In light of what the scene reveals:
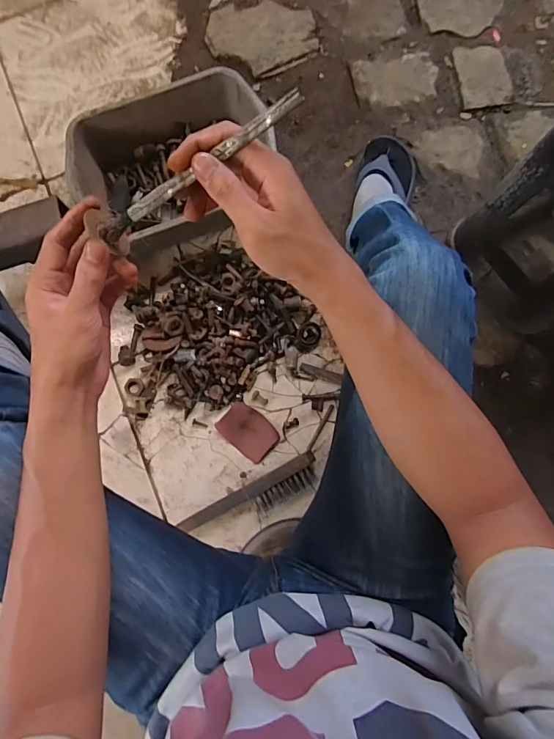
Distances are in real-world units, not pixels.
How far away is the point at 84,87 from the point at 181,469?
802mm

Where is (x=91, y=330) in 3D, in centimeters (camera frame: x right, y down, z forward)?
(-13.5, -2.9, 31.4)

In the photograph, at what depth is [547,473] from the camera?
27.96 inches

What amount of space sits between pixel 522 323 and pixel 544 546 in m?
0.543

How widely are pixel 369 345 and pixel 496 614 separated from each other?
0.614 feet

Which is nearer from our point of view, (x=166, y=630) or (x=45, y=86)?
(x=166, y=630)

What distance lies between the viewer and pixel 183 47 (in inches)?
35.07

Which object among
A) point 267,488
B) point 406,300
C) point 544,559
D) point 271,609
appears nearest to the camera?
point 544,559

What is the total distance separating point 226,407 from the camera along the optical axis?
2.472 ft

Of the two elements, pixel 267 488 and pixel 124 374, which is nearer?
pixel 267 488

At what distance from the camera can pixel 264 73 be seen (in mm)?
864

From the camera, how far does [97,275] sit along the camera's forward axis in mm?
309

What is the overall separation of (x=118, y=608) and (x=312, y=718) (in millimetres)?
187

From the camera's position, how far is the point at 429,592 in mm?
420

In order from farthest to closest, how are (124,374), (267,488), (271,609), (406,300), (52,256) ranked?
(124,374) → (267,488) → (271,609) → (406,300) → (52,256)

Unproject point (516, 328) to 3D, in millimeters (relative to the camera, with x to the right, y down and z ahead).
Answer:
(422, -73, 759)

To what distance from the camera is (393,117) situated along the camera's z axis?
842 mm

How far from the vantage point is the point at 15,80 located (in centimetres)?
89.9

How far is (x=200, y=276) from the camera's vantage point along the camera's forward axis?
799 mm

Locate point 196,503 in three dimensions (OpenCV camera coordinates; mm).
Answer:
(-138, 228, 735)

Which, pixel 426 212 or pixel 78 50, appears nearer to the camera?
pixel 426 212

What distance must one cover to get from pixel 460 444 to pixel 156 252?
0.674m

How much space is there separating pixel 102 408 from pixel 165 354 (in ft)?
0.493
